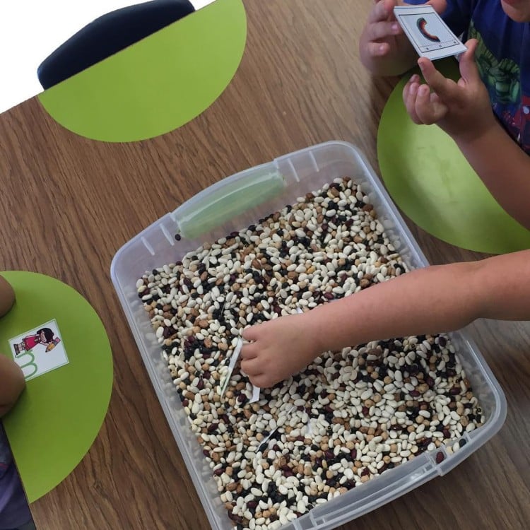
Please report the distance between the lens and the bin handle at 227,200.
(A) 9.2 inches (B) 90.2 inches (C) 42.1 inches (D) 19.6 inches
(C)
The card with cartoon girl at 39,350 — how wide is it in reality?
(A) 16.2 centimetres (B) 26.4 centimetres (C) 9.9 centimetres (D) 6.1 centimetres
(D)
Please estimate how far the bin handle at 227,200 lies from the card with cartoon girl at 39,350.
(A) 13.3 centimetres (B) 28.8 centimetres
(B)
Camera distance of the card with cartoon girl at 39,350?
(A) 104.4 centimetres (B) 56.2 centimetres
(A)
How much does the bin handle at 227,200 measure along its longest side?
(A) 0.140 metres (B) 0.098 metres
(A)
